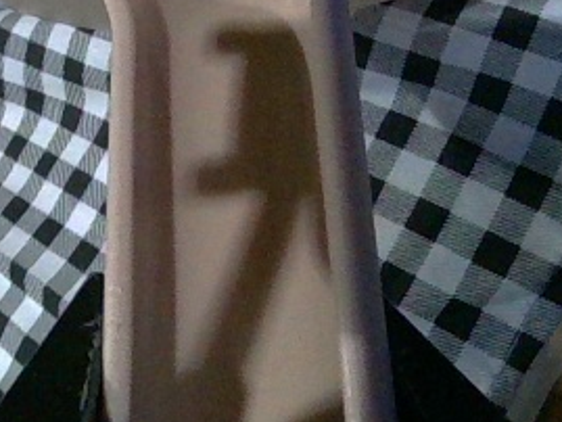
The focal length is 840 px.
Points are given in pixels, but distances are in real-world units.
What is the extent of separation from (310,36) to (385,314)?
31 mm

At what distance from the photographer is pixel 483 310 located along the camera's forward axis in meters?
0.241

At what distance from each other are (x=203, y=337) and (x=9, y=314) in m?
0.228

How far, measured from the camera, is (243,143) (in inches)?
3.92

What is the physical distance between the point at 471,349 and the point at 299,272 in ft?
0.523

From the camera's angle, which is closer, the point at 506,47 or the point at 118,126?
the point at 118,126

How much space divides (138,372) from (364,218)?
28 millimetres

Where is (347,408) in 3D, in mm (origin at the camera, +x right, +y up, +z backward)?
(6, -19, -84)

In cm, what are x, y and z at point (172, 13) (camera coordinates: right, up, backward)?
(-1.4, 2.6, -10.6)

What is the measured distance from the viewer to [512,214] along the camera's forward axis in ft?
0.788

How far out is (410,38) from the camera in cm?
25.7

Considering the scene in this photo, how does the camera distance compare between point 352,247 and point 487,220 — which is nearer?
point 352,247

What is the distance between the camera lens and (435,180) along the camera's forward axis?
24.7 centimetres

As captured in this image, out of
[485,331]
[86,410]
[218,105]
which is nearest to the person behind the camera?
[86,410]

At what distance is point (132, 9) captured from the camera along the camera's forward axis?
99mm

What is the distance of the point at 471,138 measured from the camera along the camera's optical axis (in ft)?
0.806

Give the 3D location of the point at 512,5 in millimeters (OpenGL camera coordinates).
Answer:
(65, 59, -244)

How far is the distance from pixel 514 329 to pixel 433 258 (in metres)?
0.028

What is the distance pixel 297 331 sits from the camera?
0.299 ft

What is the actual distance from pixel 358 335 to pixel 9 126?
273 mm

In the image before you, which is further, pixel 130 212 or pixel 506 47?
pixel 506 47

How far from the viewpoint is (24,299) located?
29.9cm

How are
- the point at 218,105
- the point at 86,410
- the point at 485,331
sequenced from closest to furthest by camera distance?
the point at 86,410 → the point at 218,105 → the point at 485,331
